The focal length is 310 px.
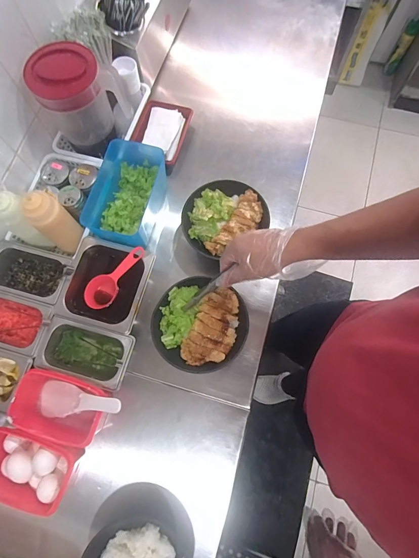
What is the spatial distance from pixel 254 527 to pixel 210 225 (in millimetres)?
1241

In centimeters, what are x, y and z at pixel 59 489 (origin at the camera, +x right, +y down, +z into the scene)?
(-25.5, 35.8, 53.1)

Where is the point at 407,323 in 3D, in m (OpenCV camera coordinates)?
(0.196, 0.044, 0.310)

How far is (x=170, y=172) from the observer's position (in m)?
0.764

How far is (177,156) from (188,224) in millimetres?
213

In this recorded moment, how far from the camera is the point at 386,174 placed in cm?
153.5

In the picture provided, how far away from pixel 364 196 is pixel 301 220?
0.353m

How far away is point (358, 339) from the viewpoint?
366 mm

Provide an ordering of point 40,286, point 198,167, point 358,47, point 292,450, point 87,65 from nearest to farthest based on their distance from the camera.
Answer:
point 87,65
point 40,286
point 198,167
point 292,450
point 358,47

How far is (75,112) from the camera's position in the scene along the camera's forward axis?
62.1cm

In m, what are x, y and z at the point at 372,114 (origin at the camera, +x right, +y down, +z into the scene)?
(0.912, -0.924, 1.752)

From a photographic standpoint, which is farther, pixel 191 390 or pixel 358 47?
pixel 358 47

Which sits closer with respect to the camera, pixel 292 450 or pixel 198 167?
pixel 198 167

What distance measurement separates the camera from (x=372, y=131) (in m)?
1.714

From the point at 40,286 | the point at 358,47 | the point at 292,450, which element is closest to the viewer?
the point at 40,286

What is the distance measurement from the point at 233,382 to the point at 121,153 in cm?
55.8

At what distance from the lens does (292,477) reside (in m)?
1.264

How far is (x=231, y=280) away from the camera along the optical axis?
0.513m

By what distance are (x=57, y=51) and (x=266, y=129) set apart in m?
0.484

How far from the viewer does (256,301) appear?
0.681 meters

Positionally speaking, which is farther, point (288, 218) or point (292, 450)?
point (292, 450)

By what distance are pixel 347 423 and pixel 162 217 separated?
578mm

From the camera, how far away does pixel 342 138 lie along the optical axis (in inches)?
66.31
